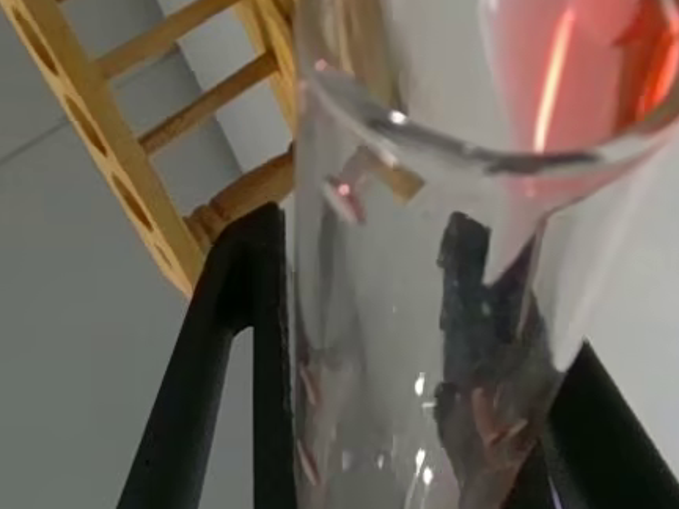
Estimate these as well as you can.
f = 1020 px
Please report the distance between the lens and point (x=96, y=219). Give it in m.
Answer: roughly 0.550 m
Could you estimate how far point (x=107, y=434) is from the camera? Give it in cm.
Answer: roughly 60.5 cm
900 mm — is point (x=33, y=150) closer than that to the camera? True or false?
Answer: true
